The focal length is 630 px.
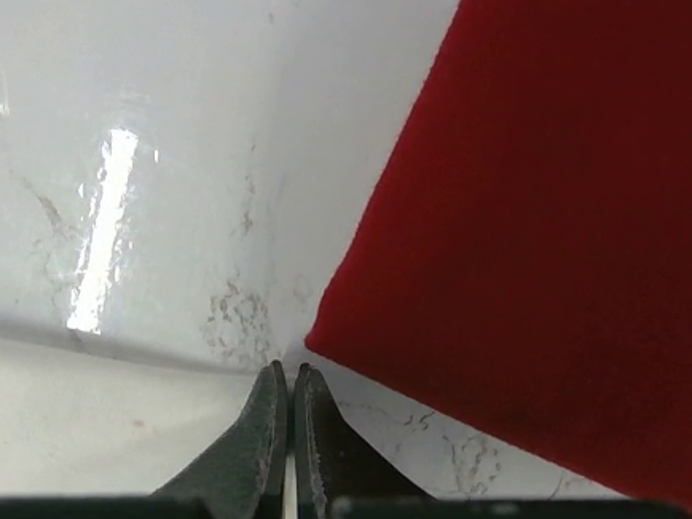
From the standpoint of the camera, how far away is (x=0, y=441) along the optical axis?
164 mm

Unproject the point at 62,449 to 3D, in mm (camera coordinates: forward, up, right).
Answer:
(163, -52, -78)

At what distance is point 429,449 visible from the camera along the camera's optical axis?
0.15 m

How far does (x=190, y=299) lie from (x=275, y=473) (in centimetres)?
7.3

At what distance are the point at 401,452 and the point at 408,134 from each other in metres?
0.08

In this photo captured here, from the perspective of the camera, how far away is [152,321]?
6.00 inches

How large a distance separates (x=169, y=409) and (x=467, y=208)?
3.53 inches

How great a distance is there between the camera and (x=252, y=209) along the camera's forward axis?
0.473ft

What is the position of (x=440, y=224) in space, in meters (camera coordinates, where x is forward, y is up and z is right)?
(0.137, 0.007, 0.020)

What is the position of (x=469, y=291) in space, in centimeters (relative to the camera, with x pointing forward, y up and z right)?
(13.9, -0.7, 2.7)

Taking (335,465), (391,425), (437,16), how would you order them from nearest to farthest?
(335,465) < (437,16) < (391,425)

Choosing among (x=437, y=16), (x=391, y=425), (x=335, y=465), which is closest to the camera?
(x=335, y=465)

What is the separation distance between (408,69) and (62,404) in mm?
121

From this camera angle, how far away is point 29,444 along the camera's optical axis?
0.16 m

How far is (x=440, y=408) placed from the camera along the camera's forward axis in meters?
0.15

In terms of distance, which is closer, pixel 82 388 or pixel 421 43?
pixel 421 43

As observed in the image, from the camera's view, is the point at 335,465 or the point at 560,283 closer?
the point at 335,465

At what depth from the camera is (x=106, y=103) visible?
0.14m

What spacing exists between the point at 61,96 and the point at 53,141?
0.01 m

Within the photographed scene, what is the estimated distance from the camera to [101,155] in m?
0.14

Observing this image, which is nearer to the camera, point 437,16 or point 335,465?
point 335,465

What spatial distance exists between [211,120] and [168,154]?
1.3 cm

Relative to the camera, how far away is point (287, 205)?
0.14 metres
